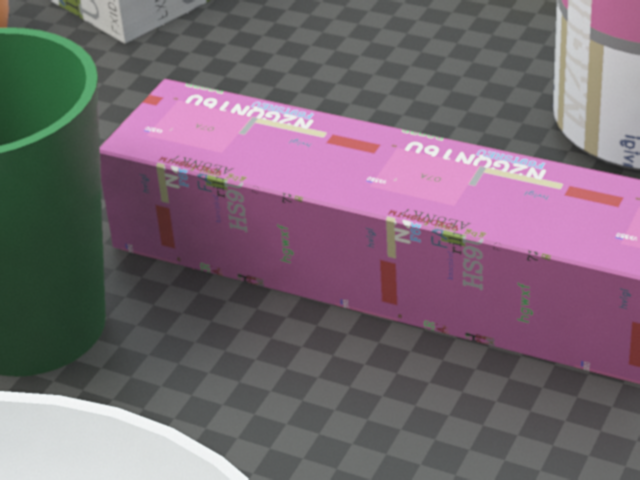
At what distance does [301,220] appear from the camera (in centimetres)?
49.8

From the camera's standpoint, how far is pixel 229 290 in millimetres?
523

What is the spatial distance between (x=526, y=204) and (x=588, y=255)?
0.096 feet

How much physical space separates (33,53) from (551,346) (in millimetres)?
177

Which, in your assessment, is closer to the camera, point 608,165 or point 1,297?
point 1,297

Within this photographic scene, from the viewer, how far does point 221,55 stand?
2.085 feet

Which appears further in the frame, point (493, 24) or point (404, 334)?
point (493, 24)

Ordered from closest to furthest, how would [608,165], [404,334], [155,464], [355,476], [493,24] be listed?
[155,464] < [355,476] < [404,334] < [608,165] < [493,24]

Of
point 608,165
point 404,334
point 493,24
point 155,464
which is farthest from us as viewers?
point 493,24

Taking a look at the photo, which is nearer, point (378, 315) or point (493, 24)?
point (378, 315)

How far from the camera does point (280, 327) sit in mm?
508

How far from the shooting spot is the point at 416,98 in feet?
1.98

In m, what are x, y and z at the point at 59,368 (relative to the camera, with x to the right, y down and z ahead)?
(-0.080, 0.039, 0.499)

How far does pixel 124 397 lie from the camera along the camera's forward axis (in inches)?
19.18

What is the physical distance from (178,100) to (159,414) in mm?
113

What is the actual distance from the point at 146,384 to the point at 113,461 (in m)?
0.08

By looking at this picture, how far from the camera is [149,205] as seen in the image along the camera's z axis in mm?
523

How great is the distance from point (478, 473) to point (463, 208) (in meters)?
0.08

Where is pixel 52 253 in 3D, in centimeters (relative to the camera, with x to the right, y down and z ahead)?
(-7.7, 0.4, 46.8)

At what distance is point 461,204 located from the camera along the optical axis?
48.5 centimetres

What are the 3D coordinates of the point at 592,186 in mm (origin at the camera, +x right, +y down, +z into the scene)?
(82, -16, 488)

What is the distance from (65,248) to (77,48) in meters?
0.06

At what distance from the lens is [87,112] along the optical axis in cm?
45.3
